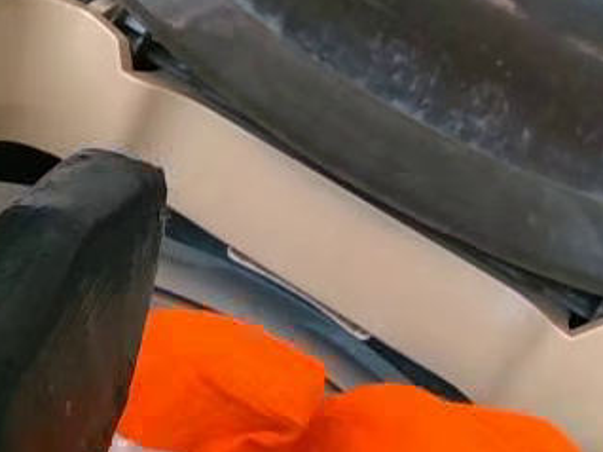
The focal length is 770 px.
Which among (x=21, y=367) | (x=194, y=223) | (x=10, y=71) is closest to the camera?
(x=21, y=367)

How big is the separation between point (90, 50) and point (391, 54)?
0.169m

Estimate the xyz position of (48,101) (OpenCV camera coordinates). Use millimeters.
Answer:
(-136, -68, 420)

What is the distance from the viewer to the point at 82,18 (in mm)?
415

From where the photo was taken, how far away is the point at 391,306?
1.485ft

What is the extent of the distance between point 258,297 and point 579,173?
201mm

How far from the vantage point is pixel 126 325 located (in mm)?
89

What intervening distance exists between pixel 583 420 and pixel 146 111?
0.984 ft

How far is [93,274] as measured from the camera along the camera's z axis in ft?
0.242

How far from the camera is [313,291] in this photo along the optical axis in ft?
1.520

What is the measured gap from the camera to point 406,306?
1.477 feet

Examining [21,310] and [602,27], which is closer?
[21,310]

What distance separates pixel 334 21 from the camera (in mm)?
433

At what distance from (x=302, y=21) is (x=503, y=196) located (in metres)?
0.151

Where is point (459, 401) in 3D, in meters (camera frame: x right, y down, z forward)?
(0.093, 0.102, 0.458)

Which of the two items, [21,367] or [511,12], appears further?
[511,12]

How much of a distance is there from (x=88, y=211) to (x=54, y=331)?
0.014 meters

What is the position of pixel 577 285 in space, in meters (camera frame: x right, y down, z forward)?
(0.148, 0.032, 0.409)

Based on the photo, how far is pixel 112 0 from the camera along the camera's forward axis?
17.39 inches

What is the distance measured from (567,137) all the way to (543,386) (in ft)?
0.459

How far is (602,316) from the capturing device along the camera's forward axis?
41.8cm

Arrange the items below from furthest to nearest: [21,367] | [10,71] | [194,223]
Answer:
[194,223] > [10,71] > [21,367]
